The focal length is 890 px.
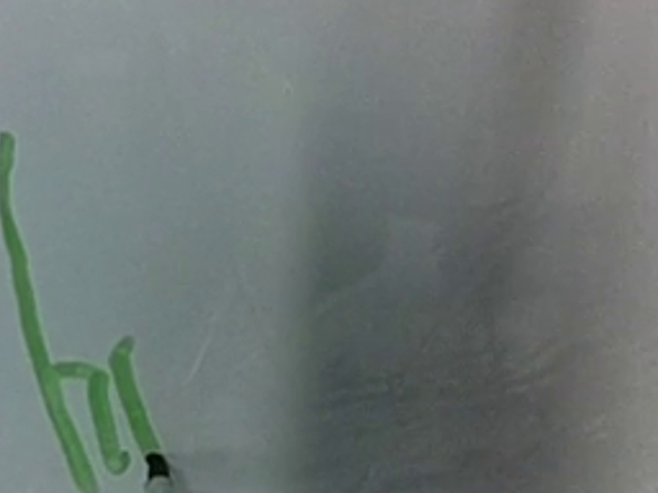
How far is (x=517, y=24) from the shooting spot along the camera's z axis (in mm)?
106

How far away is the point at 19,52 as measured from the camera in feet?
0.345

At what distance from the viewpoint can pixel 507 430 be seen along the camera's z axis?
0.435ft

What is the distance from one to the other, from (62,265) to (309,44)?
0.046 meters

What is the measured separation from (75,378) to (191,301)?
0.074ft

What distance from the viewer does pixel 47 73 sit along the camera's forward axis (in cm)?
10.7

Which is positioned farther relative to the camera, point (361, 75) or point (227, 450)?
point (227, 450)

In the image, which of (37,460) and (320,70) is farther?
(37,460)

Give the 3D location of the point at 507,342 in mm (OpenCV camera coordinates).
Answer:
(26, 13, 126)

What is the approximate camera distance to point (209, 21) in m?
0.105

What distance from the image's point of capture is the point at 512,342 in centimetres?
12.6

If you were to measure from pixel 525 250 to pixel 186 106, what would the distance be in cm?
4.9

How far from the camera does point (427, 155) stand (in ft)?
0.371

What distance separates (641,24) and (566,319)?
0.140ft

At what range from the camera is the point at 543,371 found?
0.419ft

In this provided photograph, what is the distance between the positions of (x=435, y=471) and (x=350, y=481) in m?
0.014

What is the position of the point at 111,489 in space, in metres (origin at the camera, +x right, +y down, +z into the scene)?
(-0.035, 0.039, 0.137)

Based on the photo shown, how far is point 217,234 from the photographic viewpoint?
11.7cm

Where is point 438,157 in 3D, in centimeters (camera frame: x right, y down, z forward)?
(1.4, -1.1, 11.3)

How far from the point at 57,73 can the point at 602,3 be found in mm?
68
